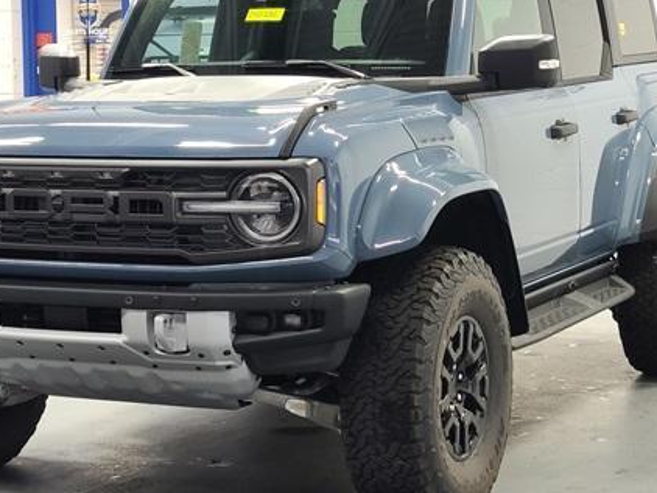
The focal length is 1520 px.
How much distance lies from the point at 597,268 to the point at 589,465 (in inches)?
44.4

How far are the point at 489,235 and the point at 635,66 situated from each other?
1.91 meters

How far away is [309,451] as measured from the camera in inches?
210

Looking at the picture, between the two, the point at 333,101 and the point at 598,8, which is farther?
the point at 598,8

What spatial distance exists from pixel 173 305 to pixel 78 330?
0.34m

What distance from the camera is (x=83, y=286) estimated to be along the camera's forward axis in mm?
4146

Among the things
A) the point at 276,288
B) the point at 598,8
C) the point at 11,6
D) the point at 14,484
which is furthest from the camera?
the point at 11,6

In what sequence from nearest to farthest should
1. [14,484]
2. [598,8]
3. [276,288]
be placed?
1. [276,288]
2. [14,484]
3. [598,8]

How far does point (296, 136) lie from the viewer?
13.2 feet

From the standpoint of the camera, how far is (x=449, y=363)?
4412 mm

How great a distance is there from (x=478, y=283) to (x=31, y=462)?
177cm

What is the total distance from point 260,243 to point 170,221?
251mm

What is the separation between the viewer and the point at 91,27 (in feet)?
37.8

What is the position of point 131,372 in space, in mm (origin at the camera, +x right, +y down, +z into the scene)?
(-537, 344, 4135)

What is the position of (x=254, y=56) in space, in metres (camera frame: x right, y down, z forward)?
(-0.25, -0.65, 5.18)

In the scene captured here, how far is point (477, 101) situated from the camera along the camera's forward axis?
4.93 metres

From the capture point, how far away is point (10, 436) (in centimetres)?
513

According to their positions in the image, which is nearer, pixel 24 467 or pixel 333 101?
pixel 333 101

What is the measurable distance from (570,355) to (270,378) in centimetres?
306

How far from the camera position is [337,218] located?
4.01 meters

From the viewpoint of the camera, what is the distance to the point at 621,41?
6.35 m

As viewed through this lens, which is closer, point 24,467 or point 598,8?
point 24,467

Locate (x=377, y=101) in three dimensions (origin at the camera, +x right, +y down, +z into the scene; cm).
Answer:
(14, -43, 446)
